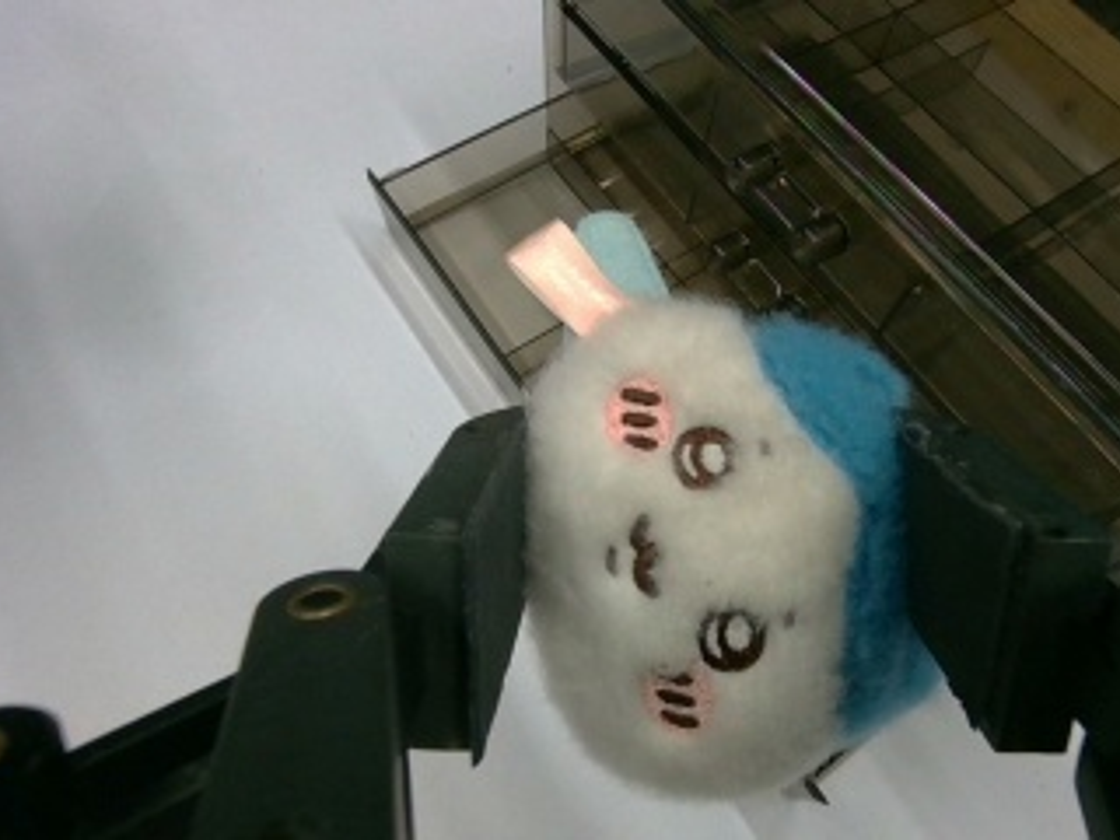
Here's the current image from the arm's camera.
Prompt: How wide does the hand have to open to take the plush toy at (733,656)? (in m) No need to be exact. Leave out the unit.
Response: 0.04

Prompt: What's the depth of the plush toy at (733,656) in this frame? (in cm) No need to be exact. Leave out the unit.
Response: 7

